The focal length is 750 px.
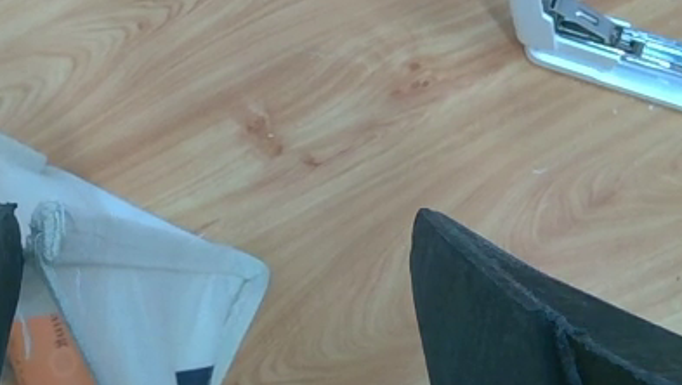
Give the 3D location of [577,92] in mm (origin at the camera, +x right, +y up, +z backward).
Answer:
(123, 54, -419)

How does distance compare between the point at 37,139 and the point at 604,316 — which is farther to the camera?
the point at 37,139

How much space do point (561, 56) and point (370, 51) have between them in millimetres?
99

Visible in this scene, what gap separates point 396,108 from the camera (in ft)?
1.36

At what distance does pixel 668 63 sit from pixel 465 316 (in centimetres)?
32.6

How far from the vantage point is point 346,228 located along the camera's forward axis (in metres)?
0.40

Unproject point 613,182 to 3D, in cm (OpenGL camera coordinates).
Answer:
(13.6, 0.6, -40.8)

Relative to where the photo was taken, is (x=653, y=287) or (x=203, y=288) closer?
(x=203, y=288)

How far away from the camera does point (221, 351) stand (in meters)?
0.37

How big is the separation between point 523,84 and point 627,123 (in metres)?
0.06

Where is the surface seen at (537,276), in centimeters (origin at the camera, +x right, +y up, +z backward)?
(2.8, -1.2, -11.5)

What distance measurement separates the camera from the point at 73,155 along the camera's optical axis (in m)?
0.41

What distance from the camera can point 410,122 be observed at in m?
0.41

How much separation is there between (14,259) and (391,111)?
298mm

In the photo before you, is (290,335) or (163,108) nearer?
(290,335)

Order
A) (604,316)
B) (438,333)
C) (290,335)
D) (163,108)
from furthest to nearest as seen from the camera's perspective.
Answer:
1. (163,108)
2. (290,335)
3. (438,333)
4. (604,316)

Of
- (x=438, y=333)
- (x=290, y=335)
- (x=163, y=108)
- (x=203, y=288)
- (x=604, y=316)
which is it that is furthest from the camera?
(x=163, y=108)

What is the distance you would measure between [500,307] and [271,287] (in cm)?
29.0

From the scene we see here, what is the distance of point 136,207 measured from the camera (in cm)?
39.9

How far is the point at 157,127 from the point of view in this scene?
0.41 metres

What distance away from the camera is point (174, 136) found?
0.41 metres

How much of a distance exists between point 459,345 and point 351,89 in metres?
0.30

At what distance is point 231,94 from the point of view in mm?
416
